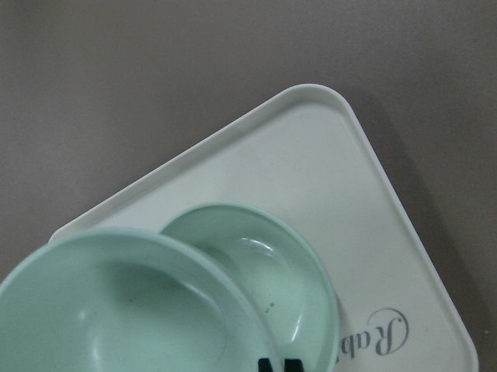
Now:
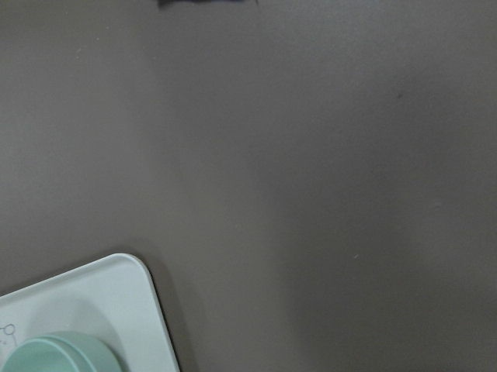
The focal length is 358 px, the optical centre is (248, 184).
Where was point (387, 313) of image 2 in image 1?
out of view
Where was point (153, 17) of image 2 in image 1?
out of view
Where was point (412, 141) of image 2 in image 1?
out of view
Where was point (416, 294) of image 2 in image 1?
out of view
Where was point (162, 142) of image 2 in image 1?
out of view
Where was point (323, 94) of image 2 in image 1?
out of view
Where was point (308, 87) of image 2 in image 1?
out of view
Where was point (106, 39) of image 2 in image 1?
out of view
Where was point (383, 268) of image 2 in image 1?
out of view
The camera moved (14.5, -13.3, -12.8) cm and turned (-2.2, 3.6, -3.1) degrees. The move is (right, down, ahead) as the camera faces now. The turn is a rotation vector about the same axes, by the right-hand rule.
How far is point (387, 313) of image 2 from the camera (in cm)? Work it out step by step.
Same point in image 1: out of view, so can't triangulate
Depth ~ 30.1 cm
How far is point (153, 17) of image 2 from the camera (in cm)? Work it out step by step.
Same point in image 1: out of view, so can't triangulate
Depth ~ 37.4 cm
